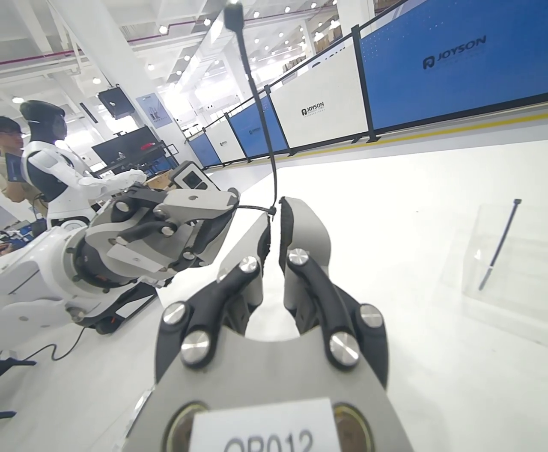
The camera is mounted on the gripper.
In this image, the depth of point <506, 224> is roughly 8.8 inches.
In this image, the depth of point <492, 343> is roughly 5.8 inches.
In this image, the depth of point <432, 160> is roughly 15.7 inches.
